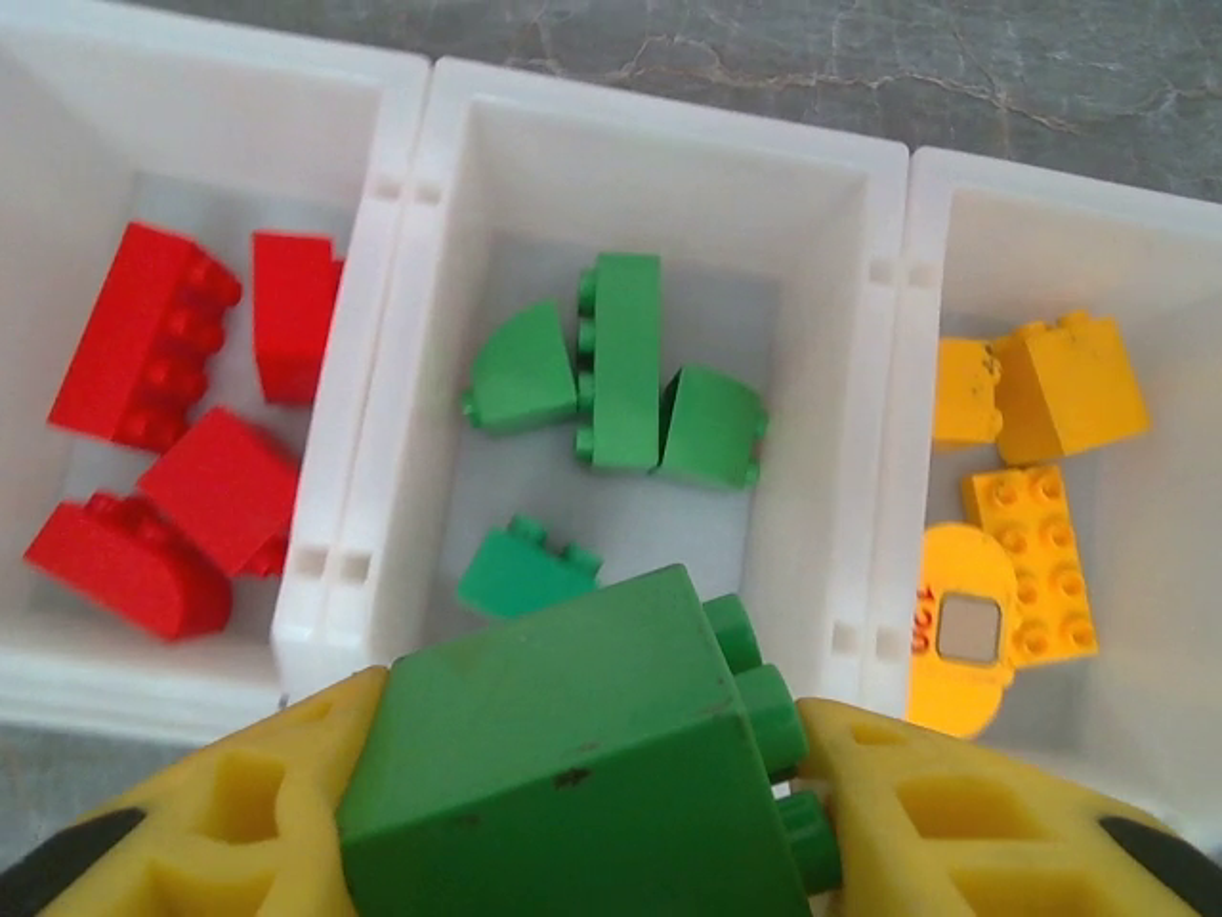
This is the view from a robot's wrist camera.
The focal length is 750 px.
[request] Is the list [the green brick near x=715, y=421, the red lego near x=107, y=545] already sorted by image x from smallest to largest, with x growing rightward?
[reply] no
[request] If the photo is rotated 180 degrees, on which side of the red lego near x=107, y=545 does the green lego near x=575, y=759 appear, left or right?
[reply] left
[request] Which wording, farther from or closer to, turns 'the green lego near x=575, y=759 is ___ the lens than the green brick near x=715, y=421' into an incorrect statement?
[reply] farther from
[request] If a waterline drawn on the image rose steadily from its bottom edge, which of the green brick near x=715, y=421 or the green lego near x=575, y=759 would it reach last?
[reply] the green brick
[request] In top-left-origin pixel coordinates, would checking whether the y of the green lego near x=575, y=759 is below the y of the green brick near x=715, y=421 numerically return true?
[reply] no
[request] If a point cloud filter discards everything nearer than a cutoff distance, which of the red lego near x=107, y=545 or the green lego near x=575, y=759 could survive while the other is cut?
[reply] the red lego
